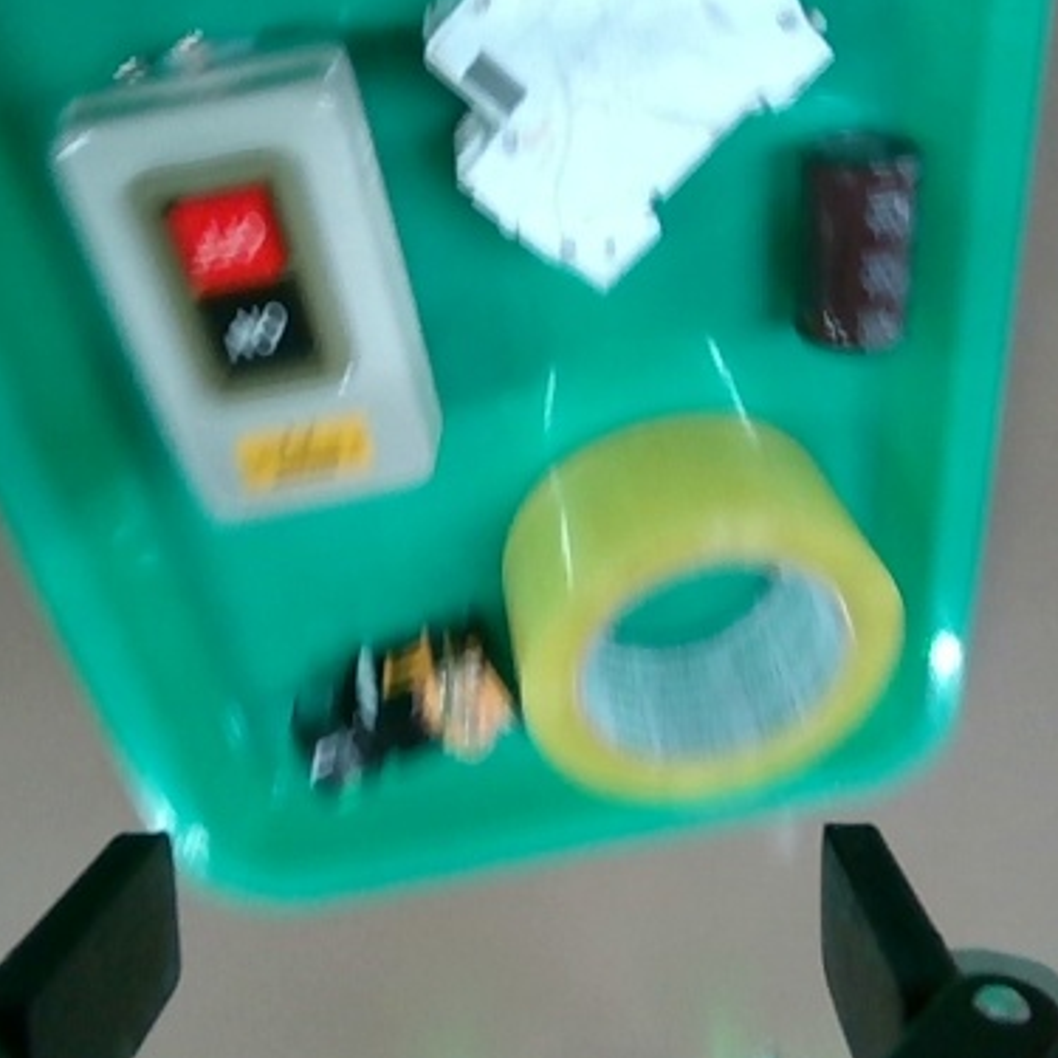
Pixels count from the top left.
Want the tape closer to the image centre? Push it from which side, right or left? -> right
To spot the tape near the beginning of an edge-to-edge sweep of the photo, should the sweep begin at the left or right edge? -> right
